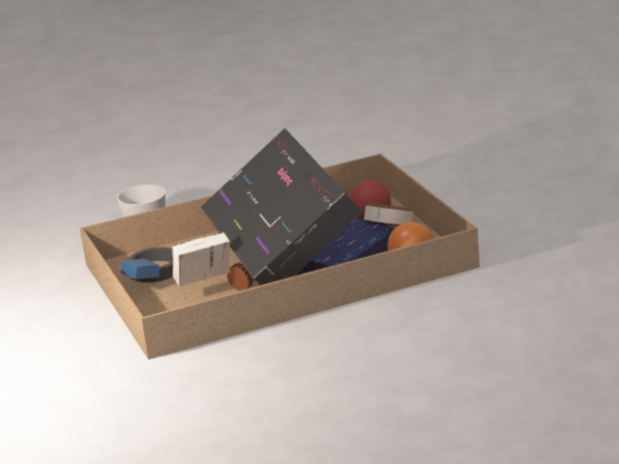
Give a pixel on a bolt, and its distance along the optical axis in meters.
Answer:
(239,277), 2.648 meters

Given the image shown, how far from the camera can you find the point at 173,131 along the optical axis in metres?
3.390

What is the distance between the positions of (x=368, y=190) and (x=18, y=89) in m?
1.269

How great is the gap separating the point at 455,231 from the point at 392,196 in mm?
271

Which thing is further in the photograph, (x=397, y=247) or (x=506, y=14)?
(x=506, y=14)

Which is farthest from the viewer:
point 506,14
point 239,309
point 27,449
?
point 506,14

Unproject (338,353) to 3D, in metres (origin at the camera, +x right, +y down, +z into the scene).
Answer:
(0.045, 0.192, 2.440)

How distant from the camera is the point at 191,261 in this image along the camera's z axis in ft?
8.515

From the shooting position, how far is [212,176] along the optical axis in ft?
10.305

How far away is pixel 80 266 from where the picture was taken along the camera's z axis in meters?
2.819

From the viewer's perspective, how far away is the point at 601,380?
2.292 metres

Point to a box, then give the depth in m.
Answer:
[201, 259], 2.602 m

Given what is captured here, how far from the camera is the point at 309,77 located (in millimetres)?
3624

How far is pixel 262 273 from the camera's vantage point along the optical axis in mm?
2553

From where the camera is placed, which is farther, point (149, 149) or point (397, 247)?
point (149, 149)

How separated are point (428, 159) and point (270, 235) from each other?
2.034ft

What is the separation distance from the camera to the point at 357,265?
2565mm

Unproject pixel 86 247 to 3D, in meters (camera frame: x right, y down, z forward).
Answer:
(-0.401, 0.029, 2.771)

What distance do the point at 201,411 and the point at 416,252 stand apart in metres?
0.500
